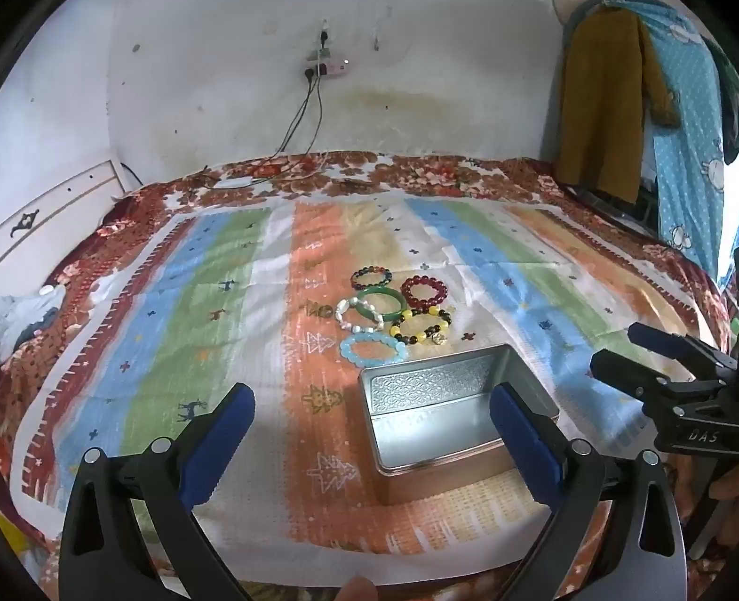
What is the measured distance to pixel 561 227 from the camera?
770 millimetres

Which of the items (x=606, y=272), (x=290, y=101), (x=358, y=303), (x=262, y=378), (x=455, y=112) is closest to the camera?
(x=262, y=378)

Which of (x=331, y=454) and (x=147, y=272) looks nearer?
(x=331, y=454)

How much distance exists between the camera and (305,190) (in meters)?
0.861

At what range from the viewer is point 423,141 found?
109.0 centimetres

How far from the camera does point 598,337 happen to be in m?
0.345

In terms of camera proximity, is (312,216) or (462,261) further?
(312,216)

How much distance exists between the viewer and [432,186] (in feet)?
3.053

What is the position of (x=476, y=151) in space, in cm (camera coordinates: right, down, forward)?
(48.9, -68.7, 114.5)

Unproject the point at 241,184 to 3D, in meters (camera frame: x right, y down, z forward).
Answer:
(-0.453, -0.409, 0.893)

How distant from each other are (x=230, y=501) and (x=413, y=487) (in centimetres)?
14.7

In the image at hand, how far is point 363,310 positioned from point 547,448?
33.7 cm

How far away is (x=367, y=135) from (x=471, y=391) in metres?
1.091

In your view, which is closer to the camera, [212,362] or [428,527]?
[428,527]

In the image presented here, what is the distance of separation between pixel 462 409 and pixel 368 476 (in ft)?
0.373

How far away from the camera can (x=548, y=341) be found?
1.133 feet

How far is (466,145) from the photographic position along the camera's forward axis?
1.123m

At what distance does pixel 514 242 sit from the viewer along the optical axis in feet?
2.033

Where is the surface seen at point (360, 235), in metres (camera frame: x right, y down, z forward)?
(-0.020, -0.136, 0.599)

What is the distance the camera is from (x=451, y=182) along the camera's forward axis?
0.974m

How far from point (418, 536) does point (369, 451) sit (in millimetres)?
89

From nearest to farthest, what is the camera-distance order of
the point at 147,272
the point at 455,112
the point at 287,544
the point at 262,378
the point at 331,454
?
the point at 287,544 < the point at 331,454 < the point at 262,378 < the point at 147,272 < the point at 455,112

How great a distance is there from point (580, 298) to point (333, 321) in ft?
1.471
